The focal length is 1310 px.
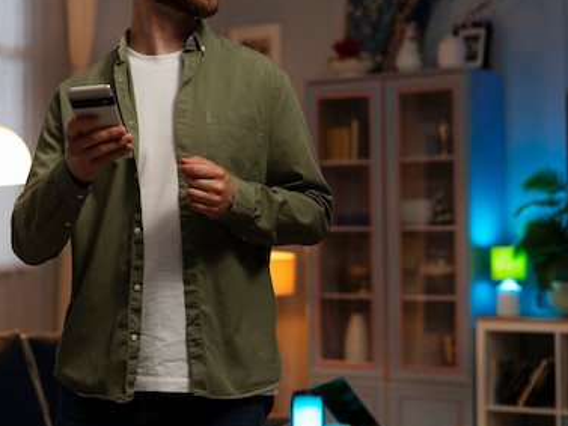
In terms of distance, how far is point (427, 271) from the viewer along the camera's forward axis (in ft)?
20.4

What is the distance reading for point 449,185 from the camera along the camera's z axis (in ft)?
20.3

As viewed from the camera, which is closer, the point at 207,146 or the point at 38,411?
the point at 207,146

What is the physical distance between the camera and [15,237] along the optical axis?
1.99 m

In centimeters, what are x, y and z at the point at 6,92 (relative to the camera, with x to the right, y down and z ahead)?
(-134, -58, 627)

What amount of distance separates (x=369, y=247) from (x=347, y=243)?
14 cm

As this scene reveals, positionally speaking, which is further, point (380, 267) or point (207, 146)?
point (380, 267)

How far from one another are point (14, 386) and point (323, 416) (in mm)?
1109

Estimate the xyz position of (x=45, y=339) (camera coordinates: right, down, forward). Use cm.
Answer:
(-88, 47, 480)

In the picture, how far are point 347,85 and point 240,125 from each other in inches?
178

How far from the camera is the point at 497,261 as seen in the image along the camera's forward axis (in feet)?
20.2

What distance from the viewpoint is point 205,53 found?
202 centimetres

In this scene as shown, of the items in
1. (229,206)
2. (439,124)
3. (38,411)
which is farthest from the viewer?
(439,124)

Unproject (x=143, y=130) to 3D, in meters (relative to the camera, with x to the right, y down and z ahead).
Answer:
(-0.21, -0.13, 1.98)

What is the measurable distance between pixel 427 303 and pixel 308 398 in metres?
2.24

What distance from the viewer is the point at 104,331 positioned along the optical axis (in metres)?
1.92

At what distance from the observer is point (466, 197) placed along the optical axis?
6.11 m

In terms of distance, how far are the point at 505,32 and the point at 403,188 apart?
92 centimetres

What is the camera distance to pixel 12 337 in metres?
4.70

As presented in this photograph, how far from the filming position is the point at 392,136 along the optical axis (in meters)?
6.31

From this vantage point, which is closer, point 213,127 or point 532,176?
point 213,127

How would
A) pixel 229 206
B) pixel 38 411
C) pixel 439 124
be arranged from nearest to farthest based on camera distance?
pixel 229 206 → pixel 38 411 → pixel 439 124

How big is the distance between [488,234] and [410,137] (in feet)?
1.93
